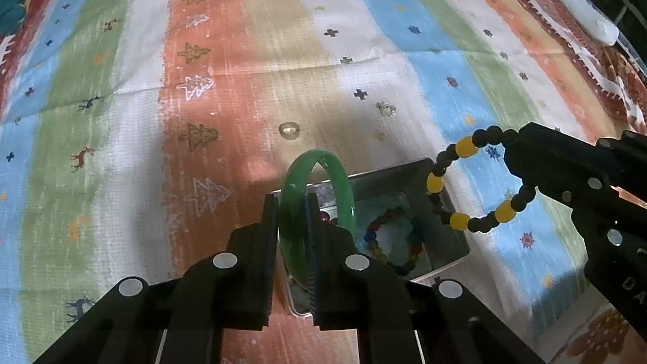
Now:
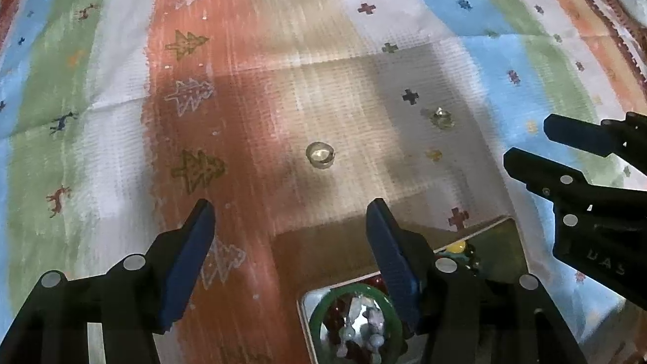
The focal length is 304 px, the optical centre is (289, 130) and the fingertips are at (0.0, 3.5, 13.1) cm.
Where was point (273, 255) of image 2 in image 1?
[251, 195]
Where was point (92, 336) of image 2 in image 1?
[96, 277]
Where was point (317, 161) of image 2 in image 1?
[287, 134]
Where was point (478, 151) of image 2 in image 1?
[417, 134]
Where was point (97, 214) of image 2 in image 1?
[115, 168]
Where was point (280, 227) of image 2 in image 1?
[258, 176]
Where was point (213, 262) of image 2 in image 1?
[205, 196]
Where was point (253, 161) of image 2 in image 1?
[239, 132]
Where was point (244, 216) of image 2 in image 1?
[231, 167]
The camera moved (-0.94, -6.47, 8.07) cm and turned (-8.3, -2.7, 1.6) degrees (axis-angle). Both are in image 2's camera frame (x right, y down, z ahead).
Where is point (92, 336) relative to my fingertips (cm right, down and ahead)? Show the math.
Match in image 1: (96, 277)
Lens distortion: too large to triangulate
Estimated depth: about 15.6 cm
Right of the camera: about -15.2 cm
Down from the camera: about 15.9 cm
From the fingertips = (right, down, depth) - fingertips = (-15.2, 15.9, 15.6) - (0.0, 3.5, 13.1) = (-15.2, 12.4, 2.5) cm
Between the fingers? no
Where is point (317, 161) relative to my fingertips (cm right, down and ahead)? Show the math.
Match in image 1: (287, 134)
Lens distortion: small
With the camera's turn undone = (287, 134) rotated by (8.3, 2.7, -1.6) degrees = (301, 90)
Shift in y = 90 - 161 = -71 px
Pixels from centre = 90 - 130 = -40 px
Depth = (focal length * move down - pixels from centre * move ahead) / shift = (304 * (-6.47) - (-40) * 8.07) / (-71) = (-1966.88 - (-322.8)) / (-71) = -1644.08 / (-71) = 23.2 cm
Right of the camera = (x - centre x) * depth / focal length = (317 - 289) * 23.2 / 304 = 2.1 cm
Down from the camera = (y - centre y) * depth / focal length = (161 - 130) * 23.2 / 304 = 2.4 cm
From the fingertips = (right, down, depth) - fingertips = (2.1, 2.4, 23.2) - (0.0, 3.5, 13.1) = (2.1, -1.1, 10.1) cm
Between the fingers? no
